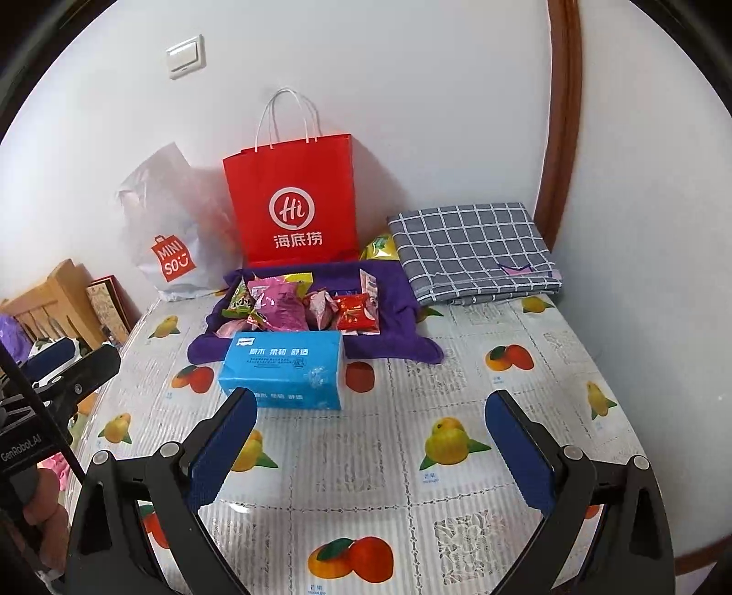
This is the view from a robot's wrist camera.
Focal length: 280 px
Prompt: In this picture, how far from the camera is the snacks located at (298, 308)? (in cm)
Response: 40.7 centimetres.

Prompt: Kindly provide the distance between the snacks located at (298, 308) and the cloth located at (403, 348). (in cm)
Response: 16.3 centimetres.

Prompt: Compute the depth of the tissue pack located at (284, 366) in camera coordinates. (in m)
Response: 0.315 metres.

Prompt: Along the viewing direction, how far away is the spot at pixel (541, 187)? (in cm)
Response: 55.4 centimetres.

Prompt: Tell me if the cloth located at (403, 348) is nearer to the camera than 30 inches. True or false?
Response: True.

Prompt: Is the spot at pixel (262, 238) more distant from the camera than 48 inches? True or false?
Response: False.

